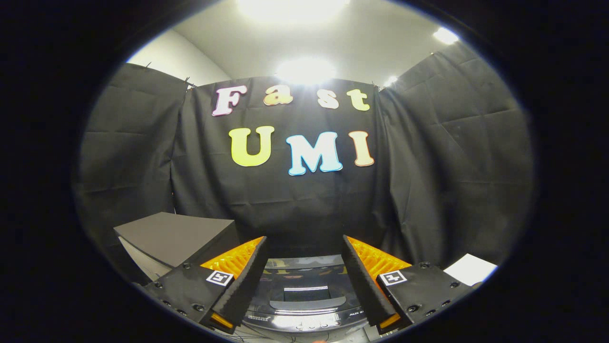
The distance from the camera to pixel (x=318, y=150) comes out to 39.5 inches.
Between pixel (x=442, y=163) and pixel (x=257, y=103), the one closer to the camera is pixel (x=442, y=163).
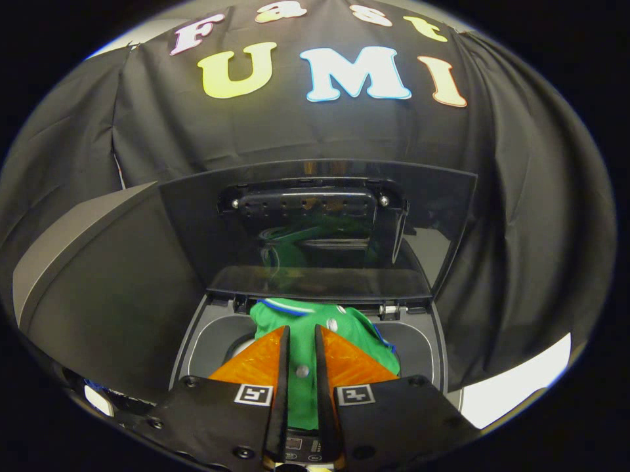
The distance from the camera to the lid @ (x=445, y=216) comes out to 7.7 inches.
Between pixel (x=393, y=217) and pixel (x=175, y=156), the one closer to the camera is pixel (x=393, y=217).
